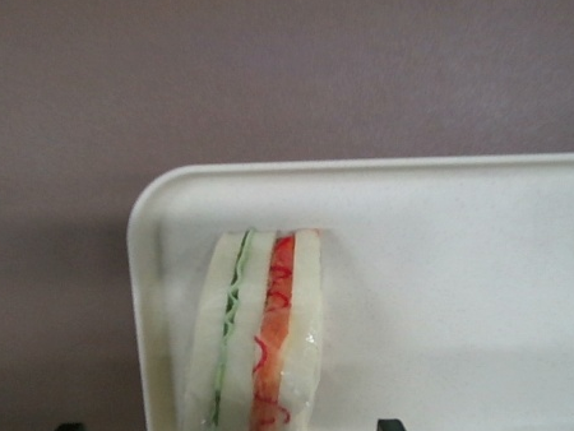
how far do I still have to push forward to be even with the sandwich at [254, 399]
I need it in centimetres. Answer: 1.6
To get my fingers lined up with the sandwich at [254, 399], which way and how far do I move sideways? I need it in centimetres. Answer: left 0.3
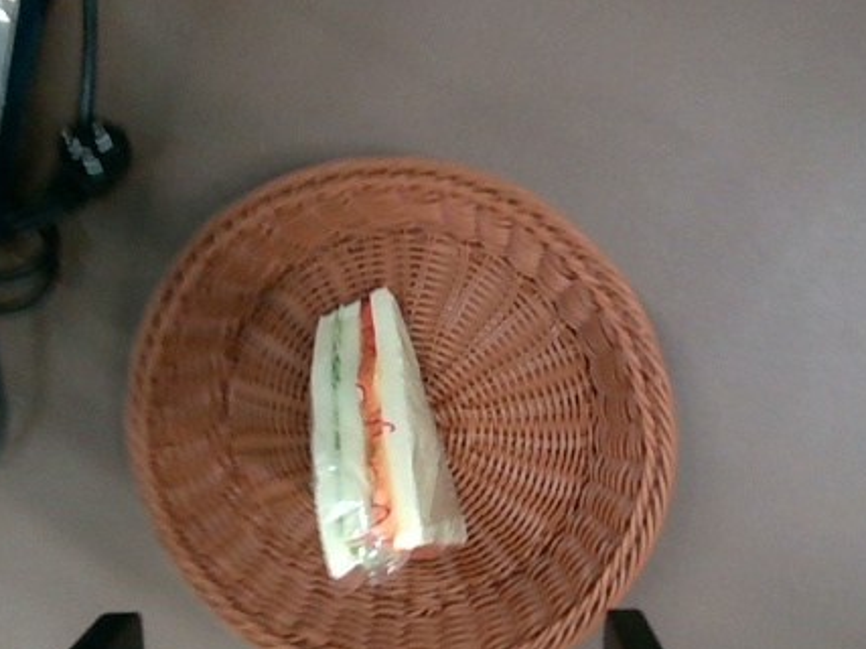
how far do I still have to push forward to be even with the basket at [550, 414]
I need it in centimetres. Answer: 27.7
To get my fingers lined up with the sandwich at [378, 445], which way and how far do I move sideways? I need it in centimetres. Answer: left 3.2
